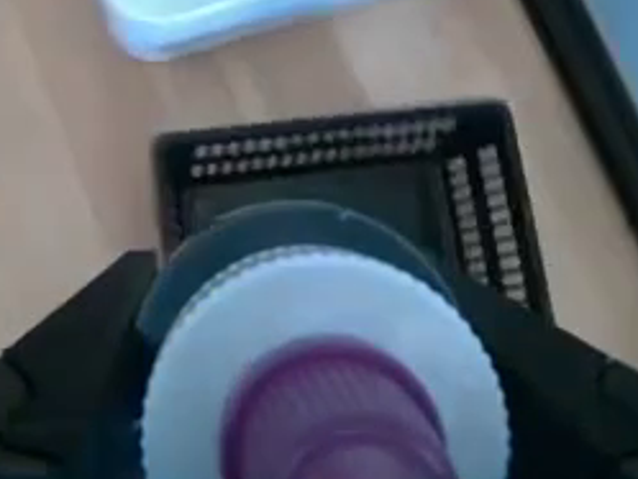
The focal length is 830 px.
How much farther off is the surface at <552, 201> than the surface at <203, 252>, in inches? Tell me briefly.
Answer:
Close to 13.5 in.
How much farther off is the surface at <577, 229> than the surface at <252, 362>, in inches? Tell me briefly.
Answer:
Close to 14.2 in.
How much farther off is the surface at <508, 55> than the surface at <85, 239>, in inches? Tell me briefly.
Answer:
Close to 2.4 in.
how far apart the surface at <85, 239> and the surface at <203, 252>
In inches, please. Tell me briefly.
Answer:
About 11.9 in.
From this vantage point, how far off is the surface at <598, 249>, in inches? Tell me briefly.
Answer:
Approximately 16.9 in.
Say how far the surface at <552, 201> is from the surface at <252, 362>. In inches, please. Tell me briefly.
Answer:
~15.0 in
